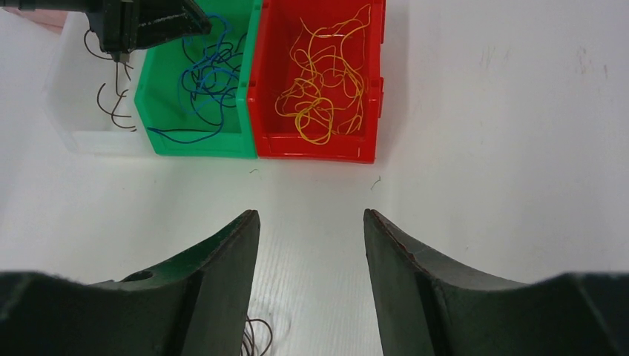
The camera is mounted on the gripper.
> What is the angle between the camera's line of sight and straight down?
18°.
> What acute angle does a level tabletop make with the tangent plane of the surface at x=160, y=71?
86°.
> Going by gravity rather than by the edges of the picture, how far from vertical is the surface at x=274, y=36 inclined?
2°.
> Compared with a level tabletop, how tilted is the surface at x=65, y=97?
85°.
